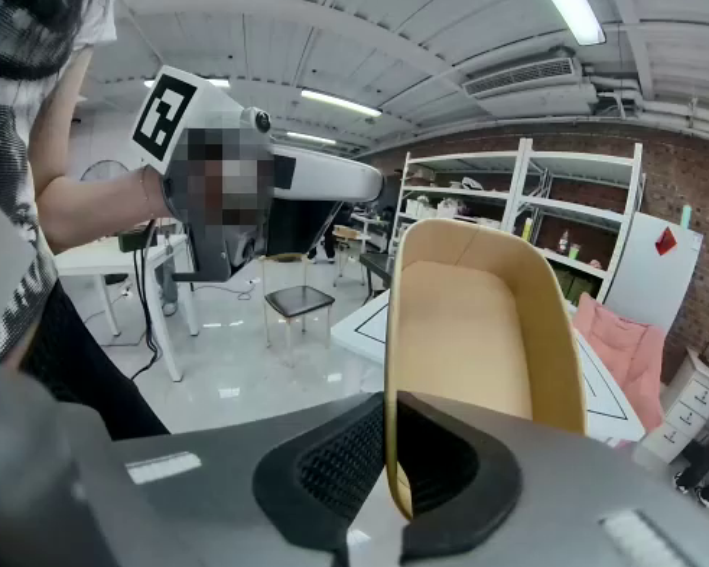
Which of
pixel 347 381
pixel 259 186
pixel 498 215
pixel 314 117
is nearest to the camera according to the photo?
pixel 259 186

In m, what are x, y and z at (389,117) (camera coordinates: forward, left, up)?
(3.766, -0.590, 3.388)

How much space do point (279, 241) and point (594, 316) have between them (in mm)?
1716

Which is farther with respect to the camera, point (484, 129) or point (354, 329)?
point (484, 129)

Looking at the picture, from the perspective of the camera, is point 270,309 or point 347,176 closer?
point 347,176

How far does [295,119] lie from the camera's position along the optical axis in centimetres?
466.0

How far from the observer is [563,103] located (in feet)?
3.792

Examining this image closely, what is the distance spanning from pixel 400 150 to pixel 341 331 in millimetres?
5126

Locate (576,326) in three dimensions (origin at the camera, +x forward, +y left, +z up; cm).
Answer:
(89.9, -132.1, -27.7)

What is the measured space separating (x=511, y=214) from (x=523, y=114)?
1.490 metres

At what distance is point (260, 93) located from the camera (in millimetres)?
3223

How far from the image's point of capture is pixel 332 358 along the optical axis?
1.621m

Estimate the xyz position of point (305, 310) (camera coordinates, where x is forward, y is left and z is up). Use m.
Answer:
(1.417, 0.318, -0.176)

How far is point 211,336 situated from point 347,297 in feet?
4.875

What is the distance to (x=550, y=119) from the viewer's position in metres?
1.446

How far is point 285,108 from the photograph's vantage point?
13.151ft

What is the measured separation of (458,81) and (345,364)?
3.285 m

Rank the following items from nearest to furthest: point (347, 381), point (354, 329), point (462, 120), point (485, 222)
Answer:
point (354, 329) → point (347, 381) → point (485, 222) → point (462, 120)

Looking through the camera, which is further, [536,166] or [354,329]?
[536,166]

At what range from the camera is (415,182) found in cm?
313.1

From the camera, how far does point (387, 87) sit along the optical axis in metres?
2.649

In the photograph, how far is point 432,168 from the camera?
3.317 metres

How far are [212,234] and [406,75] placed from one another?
11.656 feet
